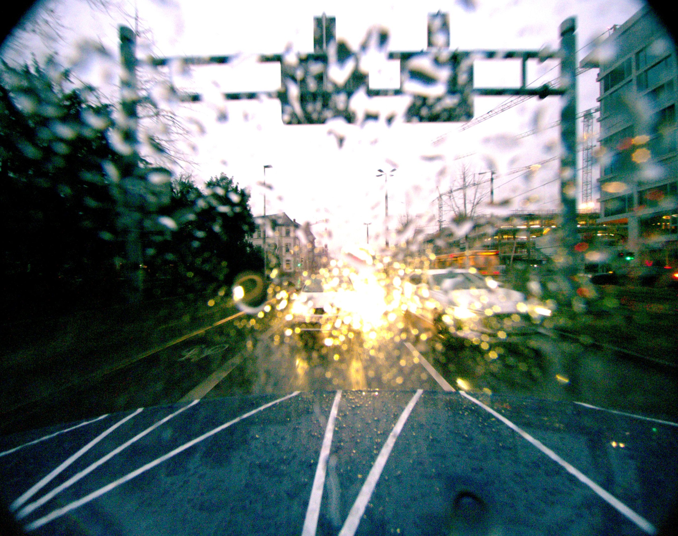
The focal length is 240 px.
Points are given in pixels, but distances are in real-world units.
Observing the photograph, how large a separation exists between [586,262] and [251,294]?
57.2 m

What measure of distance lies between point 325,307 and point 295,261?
52659mm

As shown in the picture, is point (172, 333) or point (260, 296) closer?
point (172, 333)

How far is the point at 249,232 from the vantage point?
1531 cm

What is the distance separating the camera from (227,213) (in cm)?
1293

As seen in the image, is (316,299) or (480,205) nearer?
(316,299)

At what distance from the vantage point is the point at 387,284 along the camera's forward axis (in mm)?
22597

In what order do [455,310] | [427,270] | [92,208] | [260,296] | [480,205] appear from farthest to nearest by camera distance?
[427,270] → [260,296] → [480,205] → [92,208] → [455,310]

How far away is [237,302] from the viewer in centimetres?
1071

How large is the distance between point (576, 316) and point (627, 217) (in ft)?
147

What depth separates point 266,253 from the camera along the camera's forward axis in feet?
63.5

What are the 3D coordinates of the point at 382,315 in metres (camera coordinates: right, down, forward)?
(1.45, 1.54, 8.21)

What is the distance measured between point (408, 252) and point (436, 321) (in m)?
16.4

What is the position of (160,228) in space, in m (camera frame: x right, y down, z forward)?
(-4.67, -1.10, 6.19)

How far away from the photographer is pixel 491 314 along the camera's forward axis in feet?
15.9

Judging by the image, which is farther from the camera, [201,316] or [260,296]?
[260,296]

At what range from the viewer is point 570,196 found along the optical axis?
5814mm

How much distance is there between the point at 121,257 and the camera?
581 cm

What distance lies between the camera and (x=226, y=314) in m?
9.47

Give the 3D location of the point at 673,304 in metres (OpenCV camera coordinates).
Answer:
(12.01, 1.20, 8.58)

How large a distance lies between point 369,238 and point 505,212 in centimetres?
4071

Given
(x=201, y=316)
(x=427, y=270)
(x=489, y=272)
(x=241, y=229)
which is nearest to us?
(x=201, y=316)

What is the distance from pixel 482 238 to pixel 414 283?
257 feet
